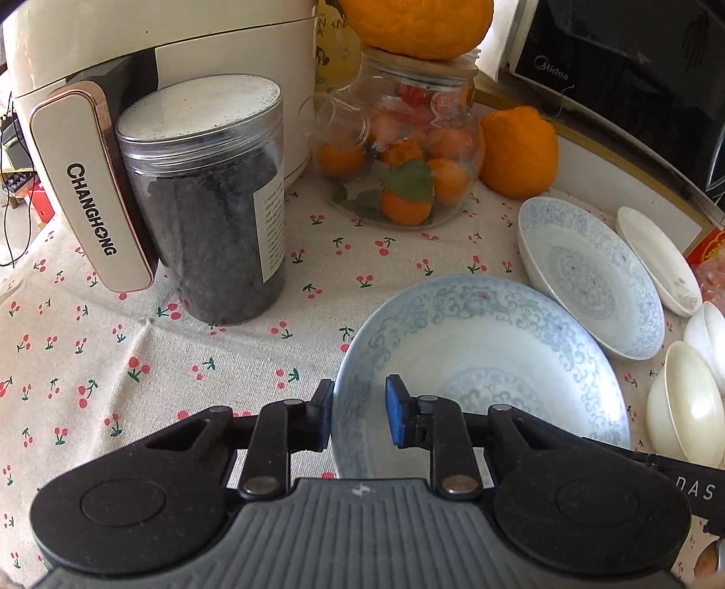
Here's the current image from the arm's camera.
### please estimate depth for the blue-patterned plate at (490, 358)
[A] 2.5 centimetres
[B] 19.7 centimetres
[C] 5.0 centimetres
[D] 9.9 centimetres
B

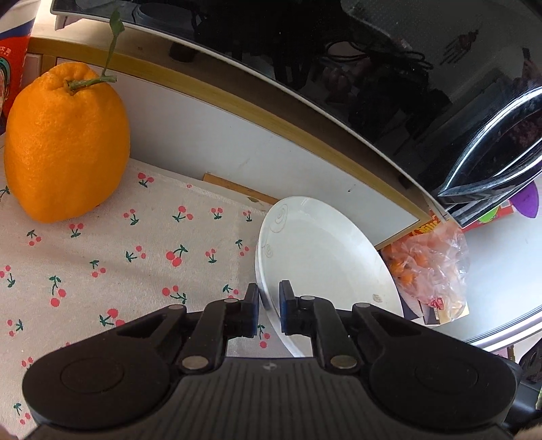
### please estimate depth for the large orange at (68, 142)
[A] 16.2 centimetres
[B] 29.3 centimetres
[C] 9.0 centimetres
C

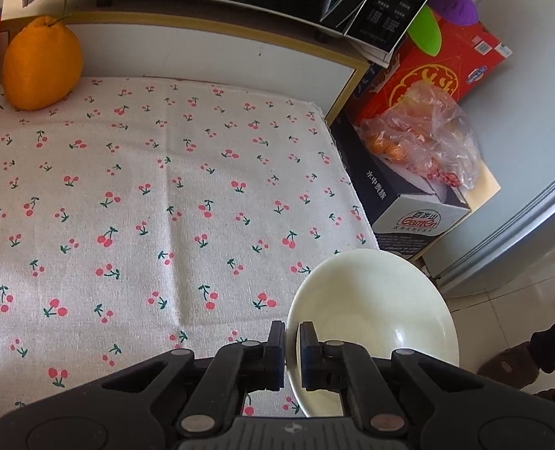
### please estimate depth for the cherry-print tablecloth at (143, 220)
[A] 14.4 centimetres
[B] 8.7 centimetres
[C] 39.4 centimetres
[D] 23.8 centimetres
D

